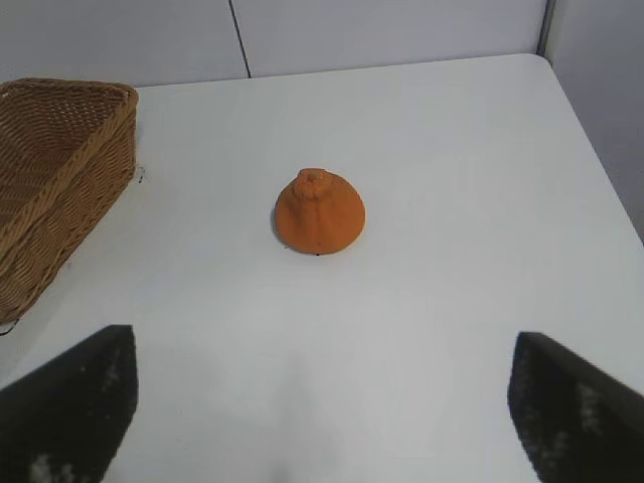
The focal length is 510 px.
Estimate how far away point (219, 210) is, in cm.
57.7
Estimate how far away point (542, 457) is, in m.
0.108
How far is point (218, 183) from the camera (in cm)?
60.9
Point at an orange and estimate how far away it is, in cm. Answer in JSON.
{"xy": [319, 211], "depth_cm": 49.9}
